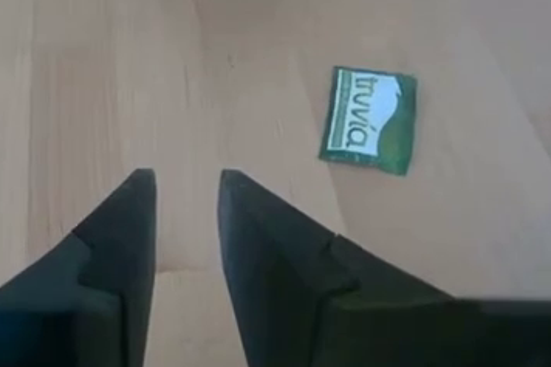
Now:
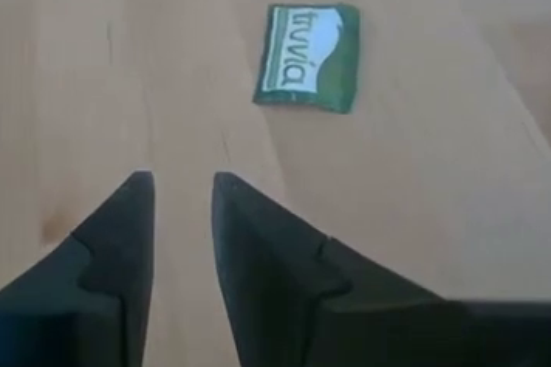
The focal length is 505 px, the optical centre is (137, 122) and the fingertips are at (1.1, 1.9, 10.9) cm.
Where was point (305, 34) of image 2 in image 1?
[367, 99]
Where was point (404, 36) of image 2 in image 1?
[456, 108]
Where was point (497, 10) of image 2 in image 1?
[541, 92]
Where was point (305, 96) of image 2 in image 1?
[367, 158]
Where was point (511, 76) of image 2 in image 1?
[550, 153]
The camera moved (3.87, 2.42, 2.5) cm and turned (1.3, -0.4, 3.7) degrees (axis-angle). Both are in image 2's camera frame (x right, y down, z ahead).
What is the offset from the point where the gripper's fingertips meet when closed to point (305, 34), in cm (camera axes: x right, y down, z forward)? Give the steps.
Match in image 1: (367, 99)
Lens distortion: small
With the camera's turn undone = (367, 99) rotated by (-1.3, 0.4, -3.7) degrees = (369, 95)
Disparity in x = 369 - 305 = 64 px
Pixels from centre = 369 - 137 = 232 px
Depth = (focal length × move right - pixels from centre × move ahead) / disparity = (505 × 3.87 - 232 × 2.5) / 64 = (1954.35 - 580) / 64 = 1374.35 / 64 = 21.5 cm
Right of the camera = (x - centre x) × depth / focal length = (305 - 137) × 21.5 / 505 = 7.2 cm
Down from the camera = (y - centre y) × depth / focal length = (34 - 122) × 21.5 / 505 = -3.7 cm
Offset = (right, down, depth) - fingertips = (7.2, -3.7, 21.5) - (1.1, 1.9, 10.9) = (6.1, -5.6, 10.6) cm
Would the fingertips close on that exact spot? no
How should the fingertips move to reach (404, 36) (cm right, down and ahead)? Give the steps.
Match in image 1: (456, 108)
Lens distortion: small
With the camera's turn undone = (456, 108) rotated by (-1.3, 0.4, -3.7) degrees = (459, 99)
Disparity in y = 99 - 36 = 63 px
Pixels from centre = 99 - 122 = -23 px
Depth = (focal length × move down - pixels from centre × move ahead) / disparity = (505 × 2.42 - (-23) × 2.5) / 63 = (1222.1 - (-57.5)) / 63 = 1279.6 / 63 = 20.3 cm
Right of the camera ≈ 10.9 cm
Down from the camera ≈ -3.5 cm
Offset = (right, down, depth) - fingertips = (10.9, -3.5, 20.3) - (1.1, 1.9, 10.9) = (9.8, -5.4, 9.4) cm
Would the fingertips close on that exact spot? no
